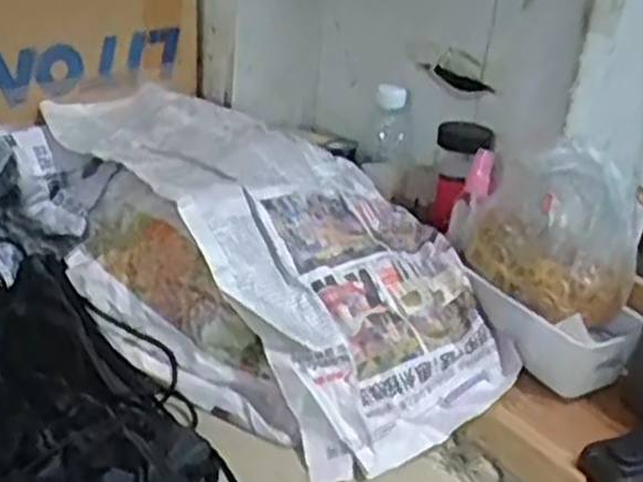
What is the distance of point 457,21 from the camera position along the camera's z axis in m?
0.819

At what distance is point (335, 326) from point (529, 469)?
0.179 m

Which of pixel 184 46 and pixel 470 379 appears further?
pixel 184 46

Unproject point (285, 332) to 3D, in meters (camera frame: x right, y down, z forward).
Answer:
(-0.027, 0.069, 0.631)

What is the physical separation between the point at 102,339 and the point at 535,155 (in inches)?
15.52

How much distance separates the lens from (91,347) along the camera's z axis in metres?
0.687

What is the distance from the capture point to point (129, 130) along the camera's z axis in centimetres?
79.8

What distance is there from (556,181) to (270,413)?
1.003 ft

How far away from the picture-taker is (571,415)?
68.0 cm

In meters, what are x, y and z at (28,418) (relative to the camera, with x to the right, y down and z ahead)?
(-0.201, 0.122, 0.584)

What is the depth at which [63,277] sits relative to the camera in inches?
28.30

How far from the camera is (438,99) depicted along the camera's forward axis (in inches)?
32.83

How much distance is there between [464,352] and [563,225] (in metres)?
0.139

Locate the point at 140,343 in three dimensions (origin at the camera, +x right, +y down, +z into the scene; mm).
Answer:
(-145, 83, 683)

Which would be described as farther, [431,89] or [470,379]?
[431,89]

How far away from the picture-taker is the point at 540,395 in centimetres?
70.2

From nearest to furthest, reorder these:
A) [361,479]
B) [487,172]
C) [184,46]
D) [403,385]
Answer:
[361,479] < [403,385] < [487,172] < [184,46]

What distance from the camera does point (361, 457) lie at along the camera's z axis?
1.999 ft

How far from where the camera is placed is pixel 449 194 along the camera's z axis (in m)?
0.810

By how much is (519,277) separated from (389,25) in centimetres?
33.3

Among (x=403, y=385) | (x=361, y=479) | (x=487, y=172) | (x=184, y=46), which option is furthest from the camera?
(x=184, y=46)

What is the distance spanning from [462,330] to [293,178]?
192mm

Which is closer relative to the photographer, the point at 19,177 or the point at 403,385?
the point at 403,385
